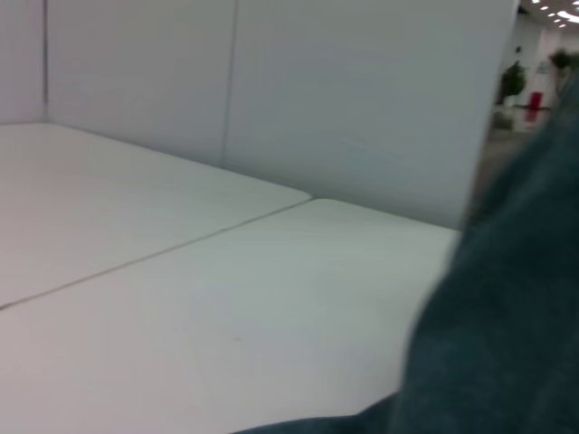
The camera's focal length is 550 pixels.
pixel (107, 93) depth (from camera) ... 100 cm
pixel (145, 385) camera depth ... 33 cm
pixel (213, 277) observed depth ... 49 cm
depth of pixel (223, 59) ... 87 cm
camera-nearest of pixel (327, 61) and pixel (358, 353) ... pixel (358, 353)
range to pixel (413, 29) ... 72 cm
